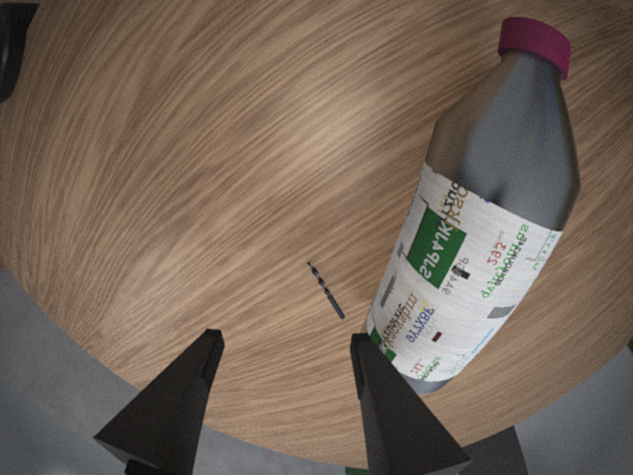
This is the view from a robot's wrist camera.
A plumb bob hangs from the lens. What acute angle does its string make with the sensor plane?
59 deg
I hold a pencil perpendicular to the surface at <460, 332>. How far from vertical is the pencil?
15 deg
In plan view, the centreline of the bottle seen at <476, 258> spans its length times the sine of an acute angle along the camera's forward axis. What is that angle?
80 deg
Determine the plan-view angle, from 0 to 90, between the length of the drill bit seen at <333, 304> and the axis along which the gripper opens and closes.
63 deg
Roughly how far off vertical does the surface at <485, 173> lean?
38 deg
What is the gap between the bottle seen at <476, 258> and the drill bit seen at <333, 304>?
2 cm
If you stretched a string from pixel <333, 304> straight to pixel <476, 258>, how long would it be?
10 cm
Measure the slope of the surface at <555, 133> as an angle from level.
33 deg
